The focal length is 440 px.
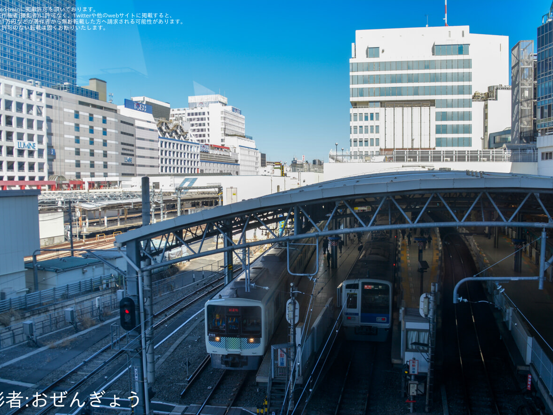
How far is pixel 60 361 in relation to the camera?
11946 mm

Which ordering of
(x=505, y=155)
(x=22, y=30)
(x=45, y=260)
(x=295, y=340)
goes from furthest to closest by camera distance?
(x=22, y=30) → (x=505, y=155) → (x=45, y=260) → (x=295, y=340)

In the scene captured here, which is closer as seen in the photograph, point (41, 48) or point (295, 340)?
point (295, 340)

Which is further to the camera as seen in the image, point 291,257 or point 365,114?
point 365,114

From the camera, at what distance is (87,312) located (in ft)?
51.6

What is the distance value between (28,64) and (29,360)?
70.9m

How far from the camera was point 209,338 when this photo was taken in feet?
36.3

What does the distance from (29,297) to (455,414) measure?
1371 centimetres

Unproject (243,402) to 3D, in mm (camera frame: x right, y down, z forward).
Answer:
(-768, 4460, 10032)

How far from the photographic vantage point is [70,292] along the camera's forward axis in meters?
17.0

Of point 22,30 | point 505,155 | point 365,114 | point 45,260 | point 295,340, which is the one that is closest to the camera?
point 295,340

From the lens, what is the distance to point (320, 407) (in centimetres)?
978

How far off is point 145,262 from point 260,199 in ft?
10.5

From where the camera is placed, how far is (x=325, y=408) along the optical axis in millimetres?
9768

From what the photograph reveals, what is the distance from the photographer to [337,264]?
25737 millimetres

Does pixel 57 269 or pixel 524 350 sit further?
pixel 57 269

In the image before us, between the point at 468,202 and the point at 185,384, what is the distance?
10.6 meters

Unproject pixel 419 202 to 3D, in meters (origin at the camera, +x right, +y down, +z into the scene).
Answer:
(4.63, -0.18, 14.22)

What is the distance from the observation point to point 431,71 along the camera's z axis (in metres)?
40.0

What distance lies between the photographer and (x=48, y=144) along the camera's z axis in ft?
139

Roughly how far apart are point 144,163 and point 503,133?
4458 cm

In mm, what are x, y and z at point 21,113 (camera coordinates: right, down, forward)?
(-21450, -7909, 36616)

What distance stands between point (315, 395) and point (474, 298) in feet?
38.9
